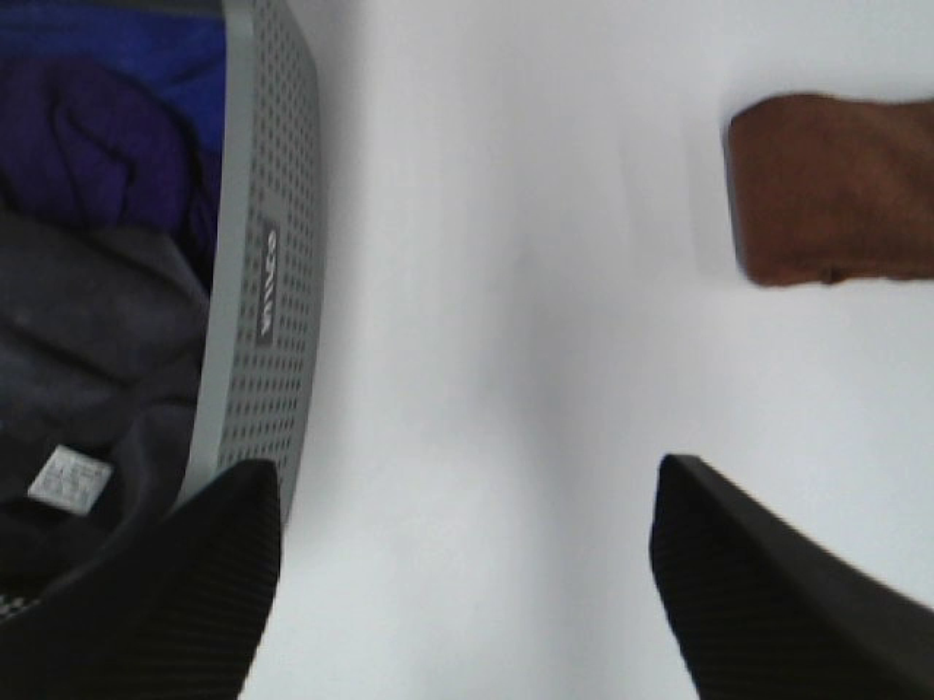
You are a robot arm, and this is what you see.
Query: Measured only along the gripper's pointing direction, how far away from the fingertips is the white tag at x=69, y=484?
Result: 22.9 cm
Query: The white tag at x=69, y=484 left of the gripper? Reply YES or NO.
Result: YES
